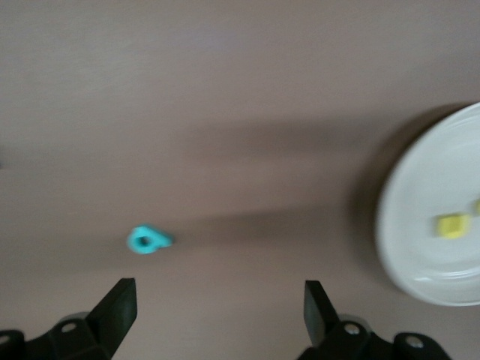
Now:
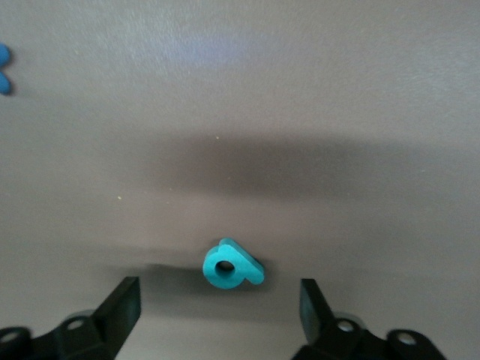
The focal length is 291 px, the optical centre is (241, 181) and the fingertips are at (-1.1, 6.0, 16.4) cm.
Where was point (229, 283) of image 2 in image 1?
[150, 249]
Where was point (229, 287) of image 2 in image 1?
[150, 252]
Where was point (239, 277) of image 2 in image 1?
[156, 245]
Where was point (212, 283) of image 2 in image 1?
[139, 251]
